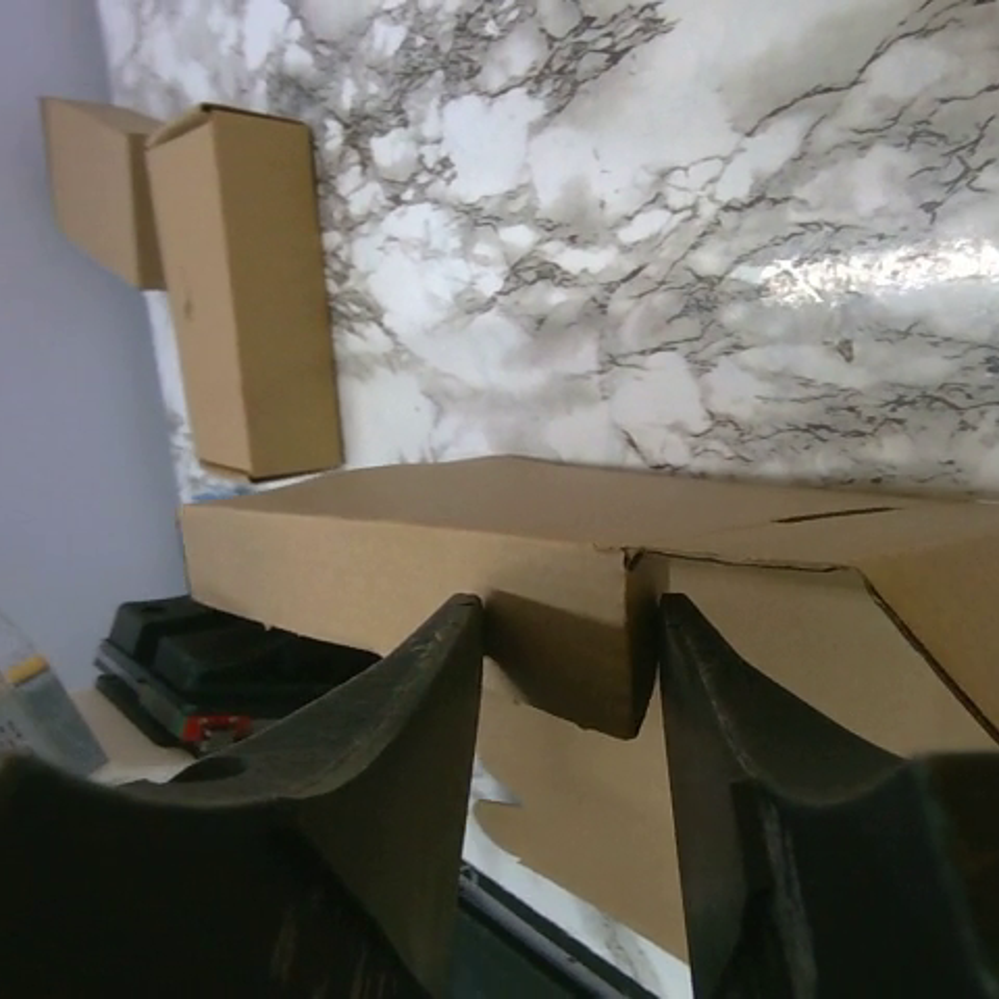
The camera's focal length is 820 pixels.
[request] In the picture, is moving to the cardboard at (935, 623) from the centre a move away from or towards the right edge?
[reply] towards
[request] In which direction, right or left, would the cardboard at (935, 623) travel across the frame if it were taken away from the middle?
[reply] right
